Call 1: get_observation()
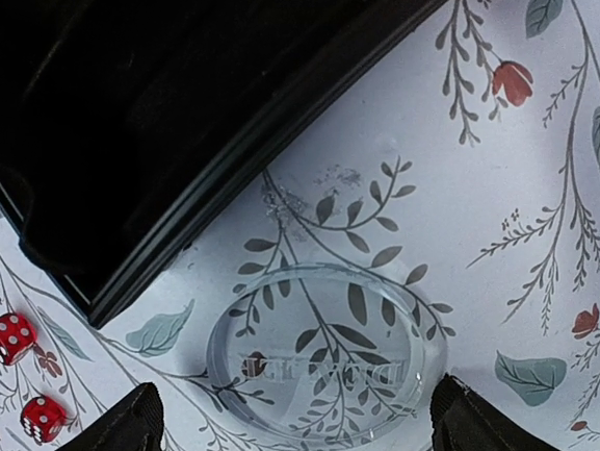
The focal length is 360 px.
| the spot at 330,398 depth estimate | 97 mm |
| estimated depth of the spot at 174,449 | 115 mm |
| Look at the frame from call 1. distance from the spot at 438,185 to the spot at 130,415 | 96 mm |
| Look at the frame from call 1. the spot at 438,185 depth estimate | 82 mm |
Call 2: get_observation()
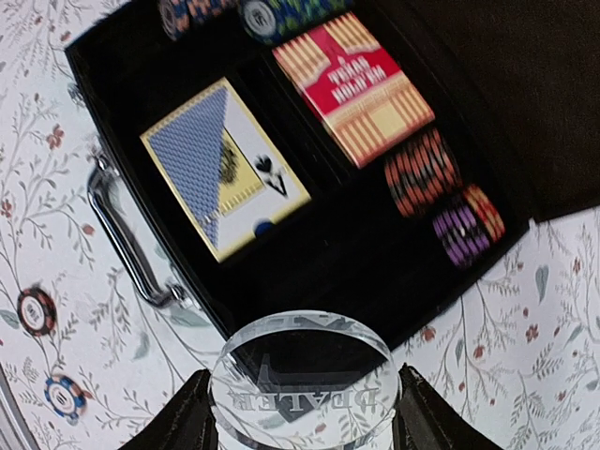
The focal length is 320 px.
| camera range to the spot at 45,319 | 183 mm |
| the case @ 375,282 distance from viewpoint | 185 mm |
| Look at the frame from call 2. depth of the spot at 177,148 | 175 mm |
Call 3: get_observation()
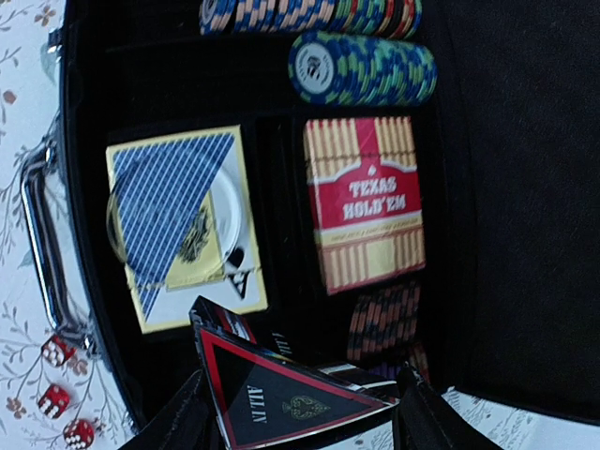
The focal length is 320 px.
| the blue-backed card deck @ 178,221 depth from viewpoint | 134 mm |
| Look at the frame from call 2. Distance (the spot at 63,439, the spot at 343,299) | 282 mm |
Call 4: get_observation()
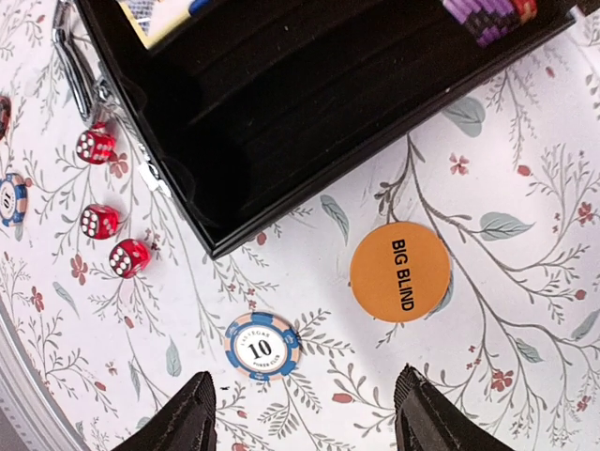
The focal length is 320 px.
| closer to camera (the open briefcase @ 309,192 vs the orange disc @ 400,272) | The open briefcase |
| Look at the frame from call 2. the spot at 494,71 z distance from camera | 153 mm |
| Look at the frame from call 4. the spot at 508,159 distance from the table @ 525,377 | 127 mm |
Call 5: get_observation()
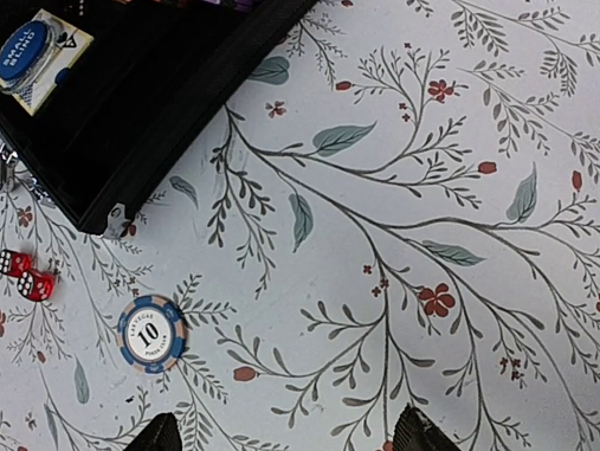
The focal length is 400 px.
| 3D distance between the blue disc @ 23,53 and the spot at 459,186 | 279 mm |
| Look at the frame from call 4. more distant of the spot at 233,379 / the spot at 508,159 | The spot at 233,379 |
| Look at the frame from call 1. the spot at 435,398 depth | 93 mm |
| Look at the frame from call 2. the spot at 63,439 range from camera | 185 mm |
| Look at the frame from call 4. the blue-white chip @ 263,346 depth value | 154 mm |
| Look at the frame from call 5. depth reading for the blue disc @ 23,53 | 210 mm |
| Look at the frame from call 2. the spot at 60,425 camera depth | 186 mm |
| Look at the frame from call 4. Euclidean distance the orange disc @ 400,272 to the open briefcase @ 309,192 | 60 mm |
